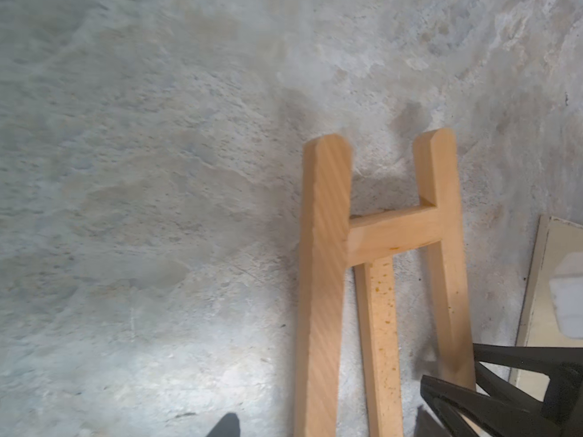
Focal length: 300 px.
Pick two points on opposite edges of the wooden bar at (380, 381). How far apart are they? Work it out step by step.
True size: about 2.2 cm
Edges: (365, 383), (399, 380)
Size in pixels = sqrt((399 - 365)^2 + (383 - 380)^2) = 34 px
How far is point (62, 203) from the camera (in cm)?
11.4
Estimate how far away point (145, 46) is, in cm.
11.9
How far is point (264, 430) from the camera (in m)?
0.164
